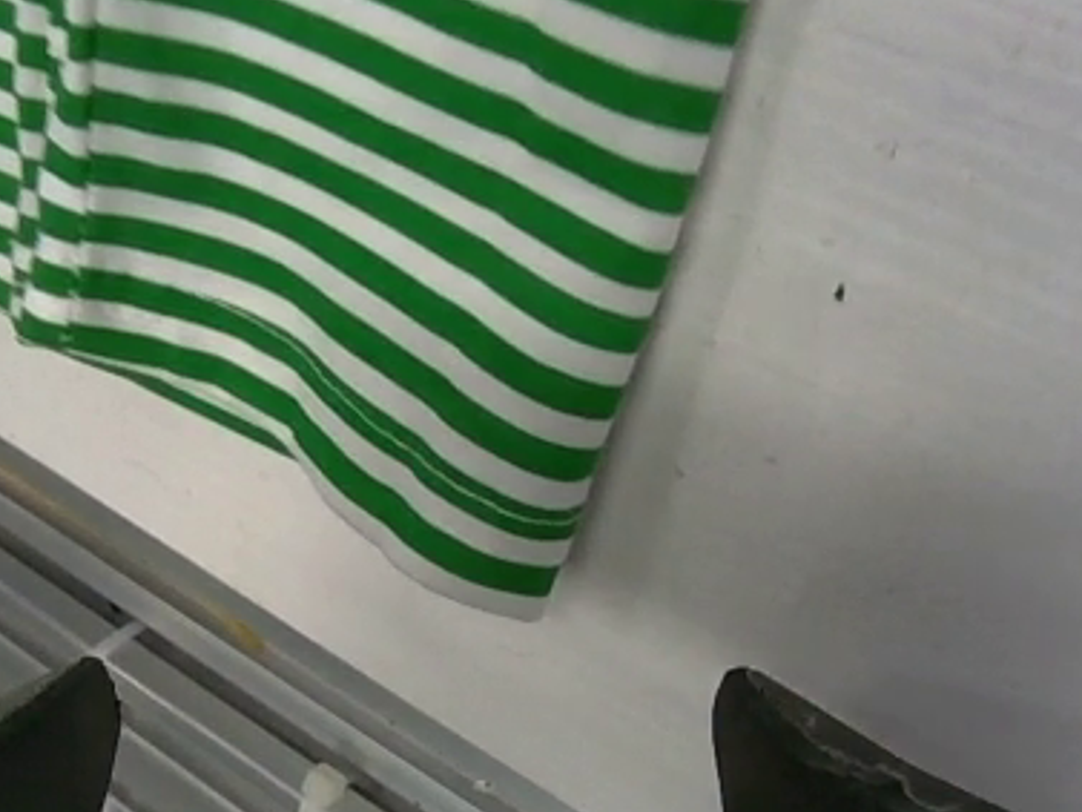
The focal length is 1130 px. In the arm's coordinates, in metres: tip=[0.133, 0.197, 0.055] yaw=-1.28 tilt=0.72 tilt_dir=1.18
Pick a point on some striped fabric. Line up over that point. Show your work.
Striped fabric: pixel (322, 147)
Where the gripper would land: (546, 595)
Gap right in the picture: about -0.036 m
Gap up in the picture: about 0.064 m
Picture right, in the arm's axes = (cos(yaw), sin(yaw)) = (cos(-1.28), sin(-1.28)) = (0.287, -0.958)
Picture up, in the arm's axes = (-sin(yaw), cos(yaw)) = (0.958, 0.287)
Move = gap right * picture right + gap up * picture up = -0.036 * (0.287, -0.958) + 0.064 * (0.958, 0.287) = (0.051, 0.053) m
New position = tip + move = (0.133, 0.197) + (0.051, 0.053) = (0.184, 0.250) m
Length of the move = sqrt(0.051^2 + 0.053^2) = 0.074 m
Lined up already (within 0.02 m)? 0.074 >= 0.02, so no
